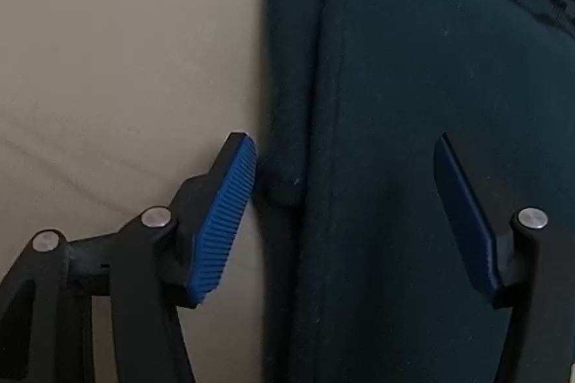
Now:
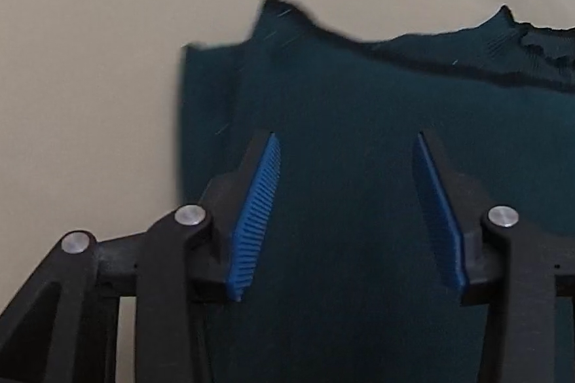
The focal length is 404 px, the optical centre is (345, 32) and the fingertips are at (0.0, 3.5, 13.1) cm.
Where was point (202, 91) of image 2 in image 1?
out of view
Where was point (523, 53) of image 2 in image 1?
[549, 3]
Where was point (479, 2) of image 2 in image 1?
out of view
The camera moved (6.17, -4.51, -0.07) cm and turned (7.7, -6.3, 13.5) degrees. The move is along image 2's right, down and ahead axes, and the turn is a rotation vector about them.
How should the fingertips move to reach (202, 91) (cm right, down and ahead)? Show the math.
Match in image 1: out of view, so can't triangulate
Depth ≈ 19.8 cm
Right of the camera ≈ -7.4 cm
Down from the camera ≈ 3.1 cm
From the fingertips = (right, down, depth) - fingertips = (-7.4, 3.1, 19.8) - (0.0, 3.5, 13.1) = (-7.4, -0.4, 6.7) cm
Between the fingers? no
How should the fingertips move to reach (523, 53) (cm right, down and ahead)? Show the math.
Match in image 1: (549, 3)
Lens distortion: too large to triangulate
Depth ≈ 29.2 cm
Right of the camera ≈ 13.9 cm
Down from the camera ≈ 1.6 cm
From the fingertips = (right, down, depth) - fingertips = (13.9, 1.6, 29.2) - (0.0, 3.5, 13.1) = (13.9, -1.9, 16.1) cm
Between the fingers? no
